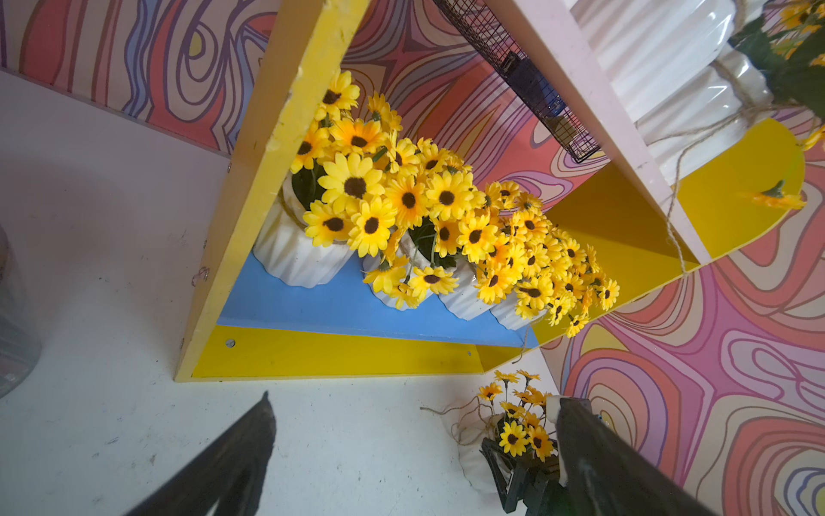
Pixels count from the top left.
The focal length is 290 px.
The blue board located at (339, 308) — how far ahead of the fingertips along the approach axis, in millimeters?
About 177 mm

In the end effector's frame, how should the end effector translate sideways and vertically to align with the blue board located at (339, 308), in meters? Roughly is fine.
0.08 m left, then 0.09 m down

